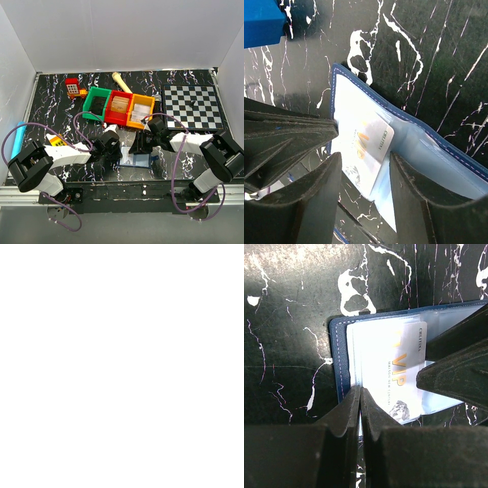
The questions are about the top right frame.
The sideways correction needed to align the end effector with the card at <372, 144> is 5 mm right.
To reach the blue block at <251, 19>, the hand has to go left.
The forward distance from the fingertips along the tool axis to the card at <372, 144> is 9 mm.
